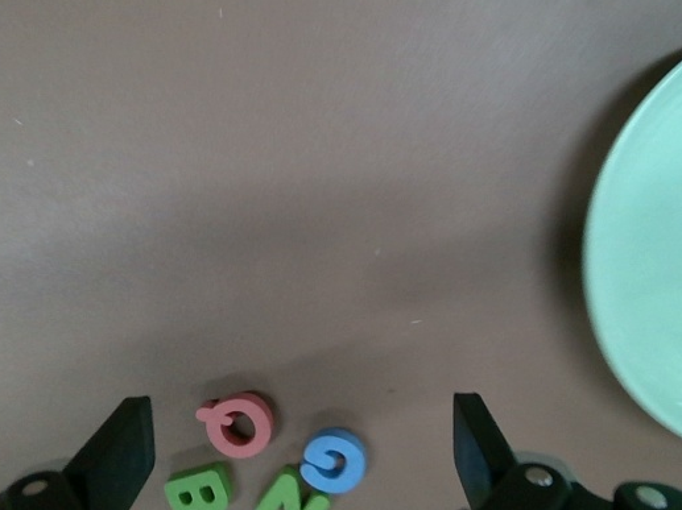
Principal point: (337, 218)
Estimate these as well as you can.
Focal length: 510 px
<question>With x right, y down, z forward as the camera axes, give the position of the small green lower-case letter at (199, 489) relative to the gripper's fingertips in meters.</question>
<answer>(-0.060, 0.081, 0.099)</answer>
